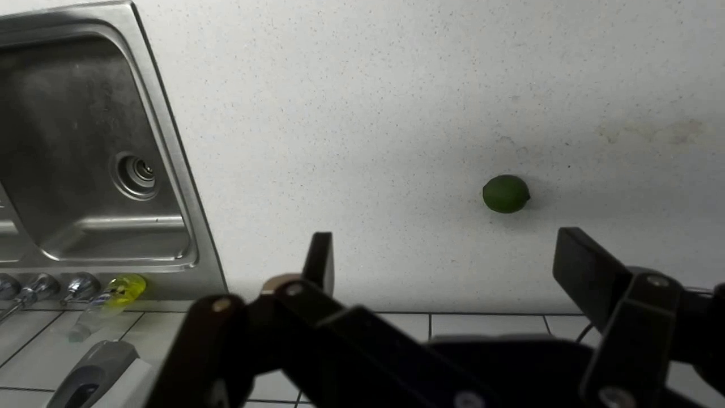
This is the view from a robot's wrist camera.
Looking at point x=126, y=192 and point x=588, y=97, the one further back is point x=126, y=192.
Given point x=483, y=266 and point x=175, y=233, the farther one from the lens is point x=175, y=233.
